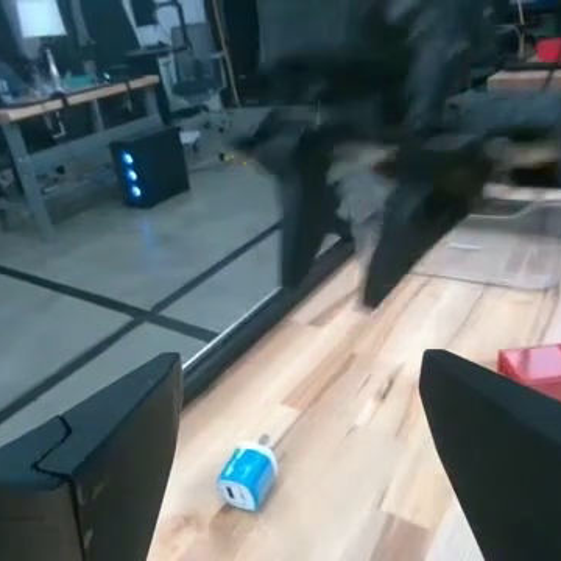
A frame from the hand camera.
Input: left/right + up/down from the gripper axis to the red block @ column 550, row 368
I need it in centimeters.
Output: 21.5 centimeters right and 13.9 centimeters down
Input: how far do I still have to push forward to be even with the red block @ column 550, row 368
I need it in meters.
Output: 0.251 meters
